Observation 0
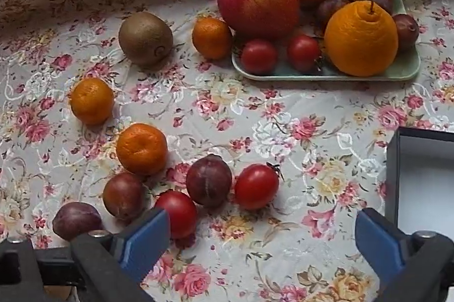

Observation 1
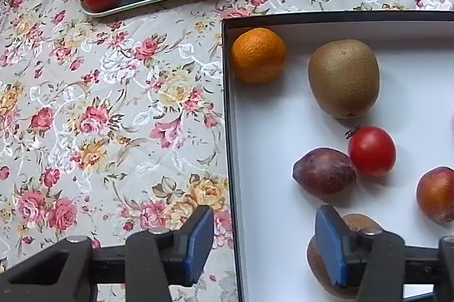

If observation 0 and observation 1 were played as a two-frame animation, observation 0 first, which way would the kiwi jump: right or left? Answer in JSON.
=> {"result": "right"}
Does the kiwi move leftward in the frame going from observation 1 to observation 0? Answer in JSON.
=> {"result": "yes"}
